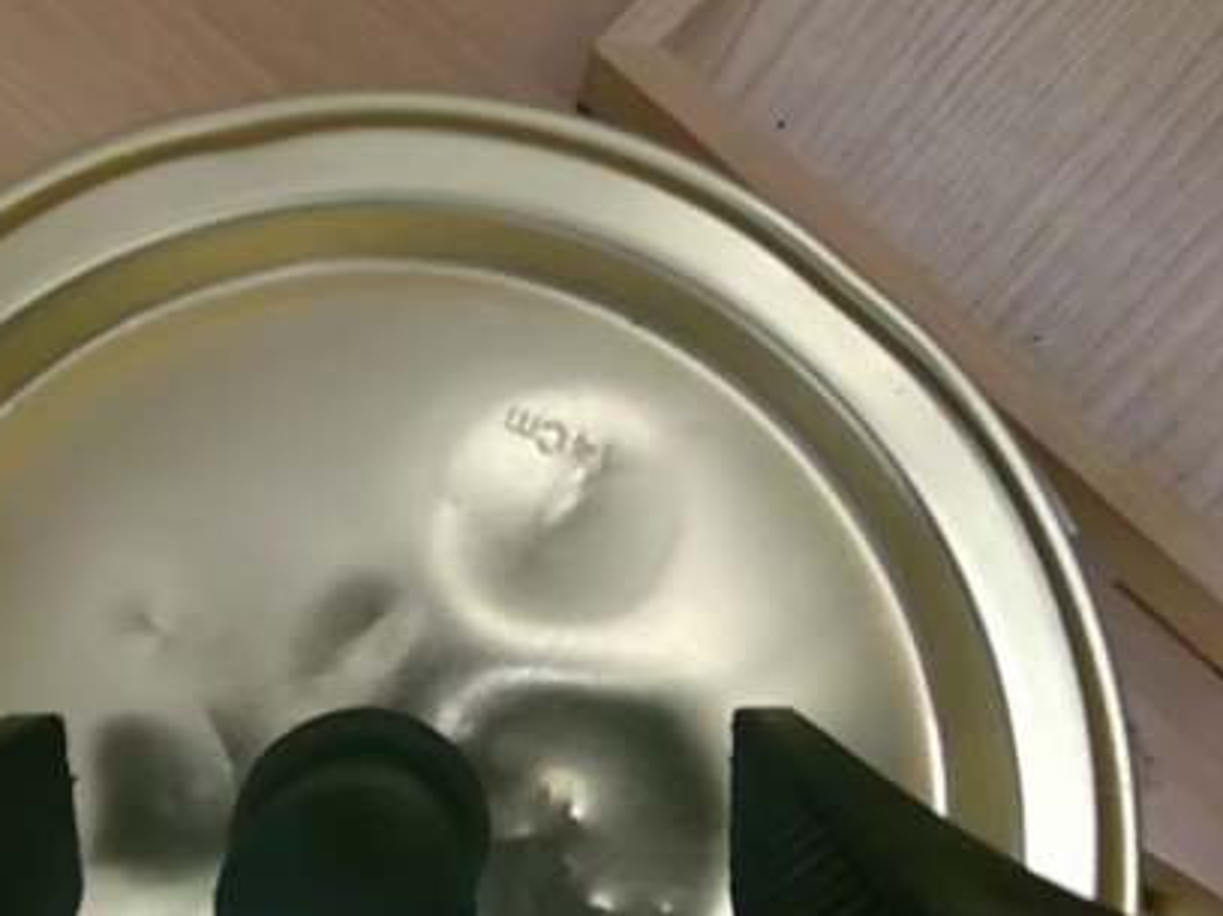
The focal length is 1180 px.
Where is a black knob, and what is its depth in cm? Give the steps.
Pixel: (350, 869)
Edge pixels: (227, 845), (474, 897)
Size in the image = √((474 − 227)² + (897 − 845)²) = 252 px
Physical size ≈ 2.3 cm
Depth = focal length × physical size / size in the image = 1180 × 2.3 / 252 = 10.8 cm
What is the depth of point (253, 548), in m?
0.136
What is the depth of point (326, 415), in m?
0.138
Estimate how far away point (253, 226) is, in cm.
13.7
